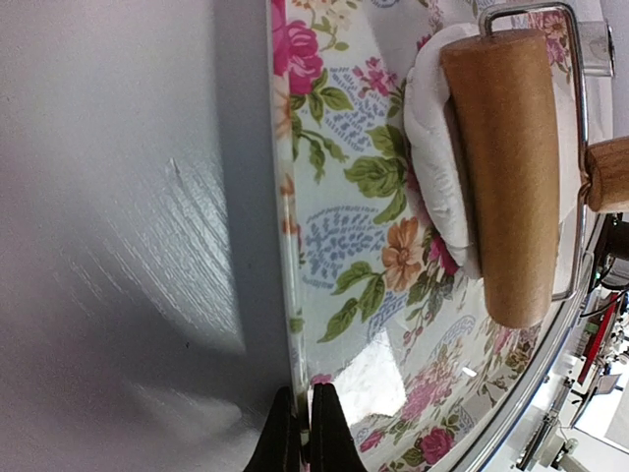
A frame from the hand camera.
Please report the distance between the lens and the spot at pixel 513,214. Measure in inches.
3.5 inches

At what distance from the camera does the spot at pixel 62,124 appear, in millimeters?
50 millimeters

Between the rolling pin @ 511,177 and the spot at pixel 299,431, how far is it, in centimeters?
9.2 centimeters

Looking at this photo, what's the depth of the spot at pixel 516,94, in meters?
0.070 meters

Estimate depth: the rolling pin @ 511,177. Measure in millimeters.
82 millimeters

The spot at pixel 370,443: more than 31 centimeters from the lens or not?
no

